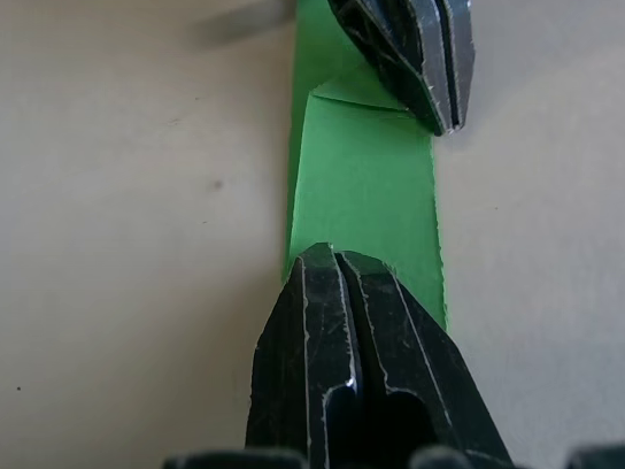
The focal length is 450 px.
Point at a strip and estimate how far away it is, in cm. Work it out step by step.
Pixel: (363, 171)
Edges: (290, 137), (432, 142)
Size in pixels = √((432 - 290)² + (142 - 137)²) = 142 px
Actual size ≈ 3.8 cm
Depth = focal length · actual size / size in pixels = 450 · 3.8 / 142 = 12.0 cm
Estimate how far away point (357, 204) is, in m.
0.110
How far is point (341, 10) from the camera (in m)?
0.118
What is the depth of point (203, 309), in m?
0.102
